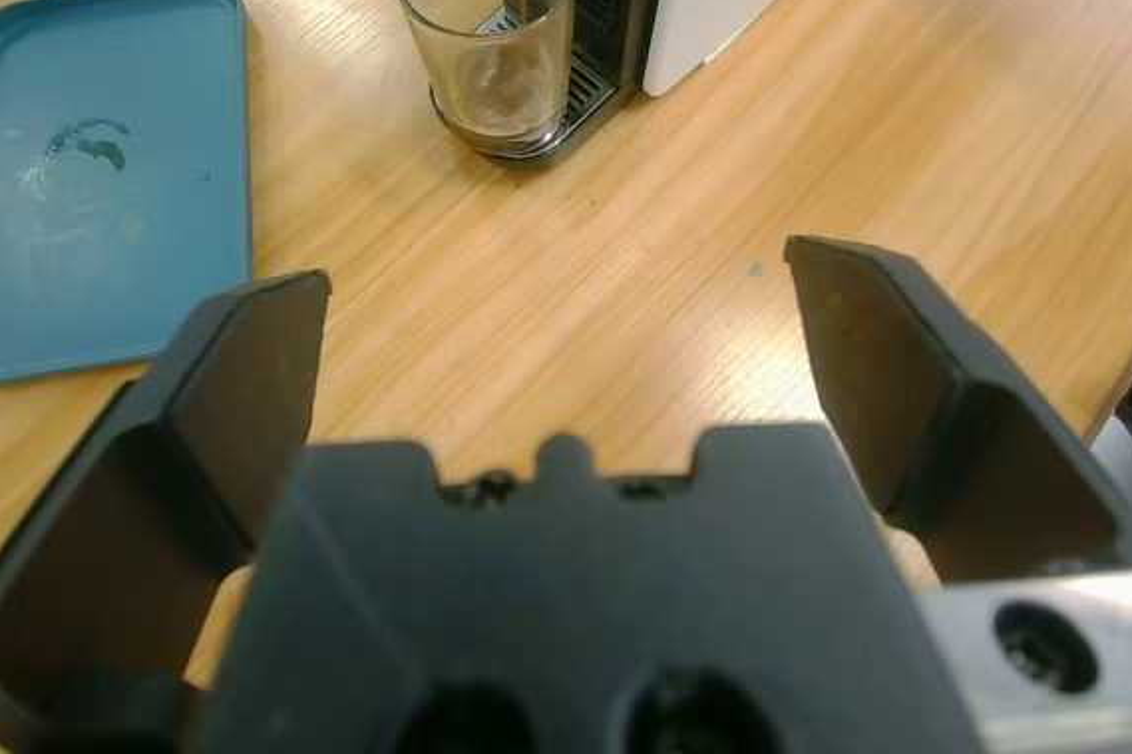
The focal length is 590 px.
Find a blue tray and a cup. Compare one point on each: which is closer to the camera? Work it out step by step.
Blue tray: at (90, 211), depth ~ 31.6 cm
Cup: at (492, 38), depth ~ 22.8 cm
Comparison: 22.8 < 31.6
Closer to the camera: cup
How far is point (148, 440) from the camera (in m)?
0.071
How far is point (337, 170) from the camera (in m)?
0.325
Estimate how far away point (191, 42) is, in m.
0.348
